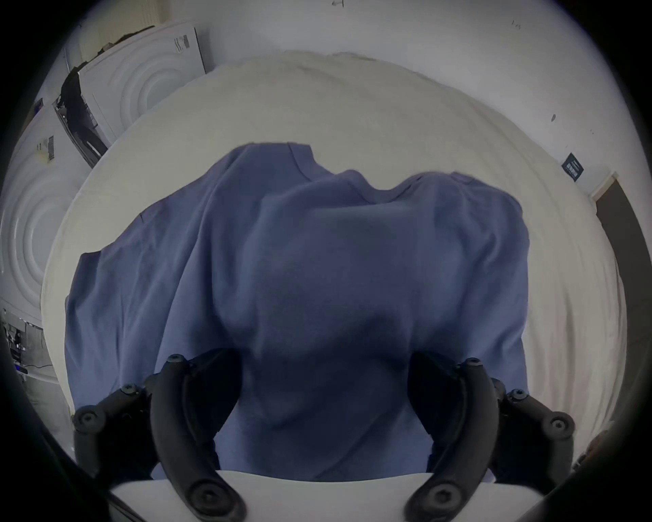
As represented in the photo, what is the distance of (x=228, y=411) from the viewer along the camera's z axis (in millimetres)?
71

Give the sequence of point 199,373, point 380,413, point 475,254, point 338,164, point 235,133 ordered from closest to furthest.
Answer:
1. point 199,373
2. point 380,413
3. point 475,254
4. point 338,164
5. point 235,133

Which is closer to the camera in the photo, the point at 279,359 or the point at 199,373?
the point at 199,373

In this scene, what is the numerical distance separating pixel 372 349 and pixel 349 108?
23.9cm

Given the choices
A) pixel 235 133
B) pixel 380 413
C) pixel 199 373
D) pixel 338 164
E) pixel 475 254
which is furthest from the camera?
pixel 235 133

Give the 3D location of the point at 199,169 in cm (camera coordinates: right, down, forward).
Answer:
(-11.4, -8.4, 13.7)

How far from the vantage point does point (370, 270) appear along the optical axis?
10.1cm

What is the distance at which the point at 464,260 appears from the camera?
4.41 inches

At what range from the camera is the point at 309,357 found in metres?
0.094

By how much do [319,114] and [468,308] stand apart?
22.2 centimetres

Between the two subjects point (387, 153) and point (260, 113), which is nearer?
point (387, 153)

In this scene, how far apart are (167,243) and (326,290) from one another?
4.90 inches

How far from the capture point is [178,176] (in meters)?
0.135

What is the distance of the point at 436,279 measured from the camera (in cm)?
10.8

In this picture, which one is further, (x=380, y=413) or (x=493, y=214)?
(x=493, y=214)

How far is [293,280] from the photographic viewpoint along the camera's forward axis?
96 millimetres

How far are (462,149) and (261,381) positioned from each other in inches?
11.36

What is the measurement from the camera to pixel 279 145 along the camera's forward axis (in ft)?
0.474

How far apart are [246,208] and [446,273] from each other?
139 mm

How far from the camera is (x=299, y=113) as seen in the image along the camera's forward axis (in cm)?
16.8

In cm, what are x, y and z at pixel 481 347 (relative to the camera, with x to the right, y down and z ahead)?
(10.0, 5.5, 9.1)

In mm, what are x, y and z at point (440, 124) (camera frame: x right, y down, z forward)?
(154, -184, 186)

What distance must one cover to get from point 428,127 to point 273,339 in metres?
0.264
